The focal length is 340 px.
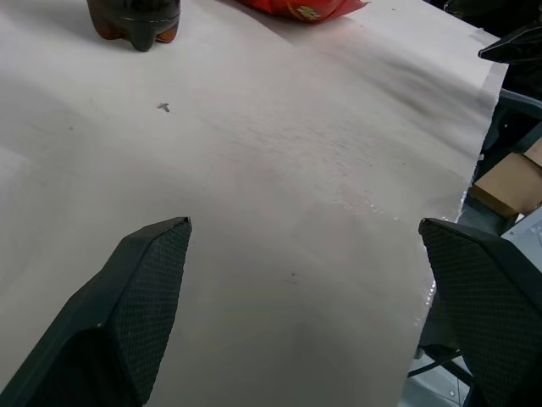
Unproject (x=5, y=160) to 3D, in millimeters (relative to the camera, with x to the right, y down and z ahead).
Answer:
(-101, -17, 125)

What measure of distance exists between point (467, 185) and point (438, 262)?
5.76 inches

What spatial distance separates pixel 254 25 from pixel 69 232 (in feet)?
0.78

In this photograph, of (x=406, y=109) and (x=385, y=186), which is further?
(x=406, y=109)

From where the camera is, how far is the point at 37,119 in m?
0.14

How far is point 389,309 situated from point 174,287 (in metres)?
0.09

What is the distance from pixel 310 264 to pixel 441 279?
0.06 meters

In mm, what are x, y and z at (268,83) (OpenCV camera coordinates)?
(-2, -81, 222)

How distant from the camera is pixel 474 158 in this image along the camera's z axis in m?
0.24

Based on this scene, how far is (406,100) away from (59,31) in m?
0.24

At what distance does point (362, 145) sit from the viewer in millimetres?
206

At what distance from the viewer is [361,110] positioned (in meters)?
0.23

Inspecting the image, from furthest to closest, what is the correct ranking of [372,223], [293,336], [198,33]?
[198,33], [372,223], [293,336]

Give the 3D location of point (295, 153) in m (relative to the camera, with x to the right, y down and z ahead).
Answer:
(0.013, -0.028, 0.182)

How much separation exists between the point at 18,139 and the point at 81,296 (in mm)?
107

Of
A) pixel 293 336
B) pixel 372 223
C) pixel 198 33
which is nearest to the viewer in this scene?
pixel 293 336

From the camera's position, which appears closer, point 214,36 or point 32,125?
point 32,125

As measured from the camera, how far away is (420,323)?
0.13 metres

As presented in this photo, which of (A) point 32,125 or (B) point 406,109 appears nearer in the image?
(A) point 32,125

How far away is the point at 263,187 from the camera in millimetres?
158

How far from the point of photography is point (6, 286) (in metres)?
0.10

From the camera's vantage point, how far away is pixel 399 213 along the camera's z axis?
174 millimetres

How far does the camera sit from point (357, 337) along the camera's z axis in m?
0.12
